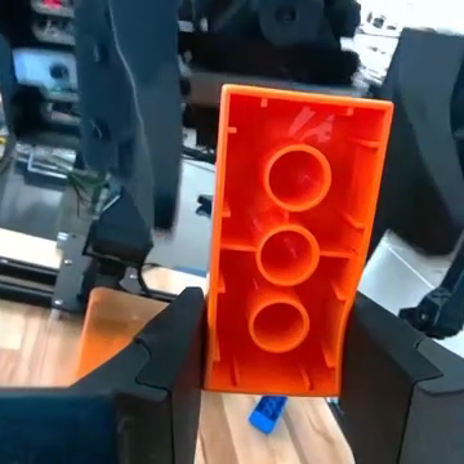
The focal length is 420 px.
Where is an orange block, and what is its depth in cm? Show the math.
Position in the image: (302, 141)
Opposite edges: (275, 394), (308, 93)
Size in the image = √((308 − 275)² + (394 − 93)²) = 303 px
Physical size ≈ 6.6 cm
Distance from the camera = focal length × physical size ÷ size in the image = 420 × 6.6 ÷ 303 = 9.1 cm
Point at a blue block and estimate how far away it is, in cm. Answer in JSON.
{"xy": [268, 410], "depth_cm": 54.3}
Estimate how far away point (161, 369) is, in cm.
6.4
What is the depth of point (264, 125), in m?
0.085
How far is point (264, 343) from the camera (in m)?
0.092
